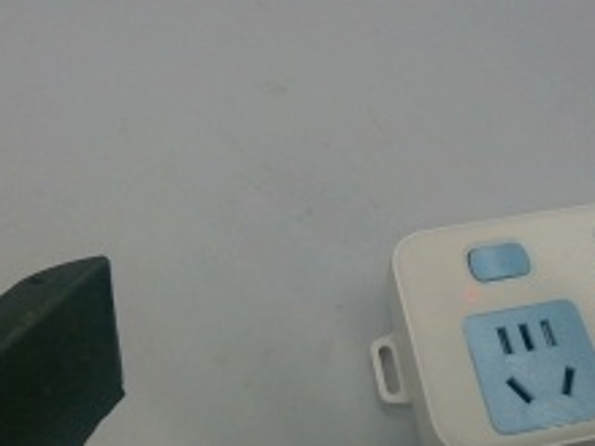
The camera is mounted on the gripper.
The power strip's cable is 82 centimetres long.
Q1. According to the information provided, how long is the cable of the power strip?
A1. 82 centimetres

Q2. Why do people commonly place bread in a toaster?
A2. People toast bread to make it warm, crisp and browned.

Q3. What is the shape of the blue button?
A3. It is a rectangle with rounded corners.

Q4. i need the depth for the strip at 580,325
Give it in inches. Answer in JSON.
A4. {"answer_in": 6.3}

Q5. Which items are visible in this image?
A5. A power strip and a dark gripper finger

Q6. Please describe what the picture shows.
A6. A white power strip with blue parts lies on a plain pale grey surface, with a dark gripper finger visible at the lower left.

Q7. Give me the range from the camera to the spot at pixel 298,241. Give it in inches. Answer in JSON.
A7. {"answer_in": 8.5}

